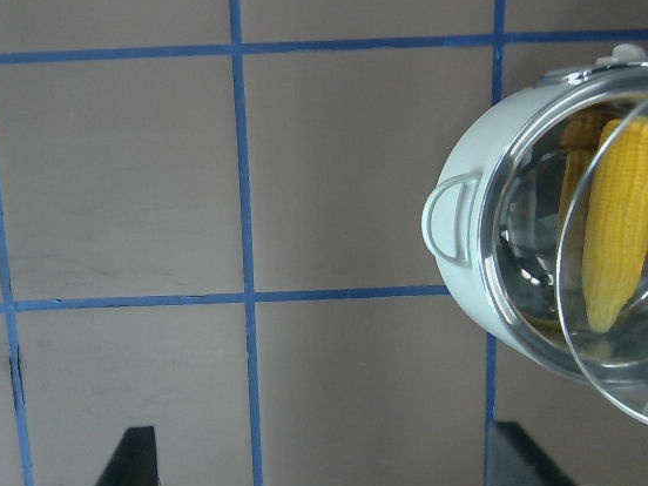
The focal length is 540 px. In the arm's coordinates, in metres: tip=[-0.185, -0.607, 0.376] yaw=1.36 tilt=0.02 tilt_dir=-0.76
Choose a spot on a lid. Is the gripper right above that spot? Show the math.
Lid: at (602, 271)
Going straight down, the gripper lands at: (292, 252)
Offset right in the image ≈ 0.258 m
Offset up in the image ≈ -0.006 m
Image right, in the arm's axes = (cos(yaw), sin(yaw)) = (cos(1.36), sin(1.36)) = (0.209, 0.978)
Image up, in the arm's axes = (-sin(yaw), cos(yaw)) = (-0.978, 0.209)
Move = offset right × image right + offset up × image up = 0.258 × (0.209, 0.978) + (-0.006) × (-0.978, 0.209) = (0.060, 0.251) m
Goal = tip + move = (-0.185, -0.607) + (0.060, 0.251) = (-0.125, -0.356) m
Distance to move = √(0.060² + 0.251²) = 0.258 m
Lined up (within 0.02 m)? 0.258 ≥ 0.02, so no
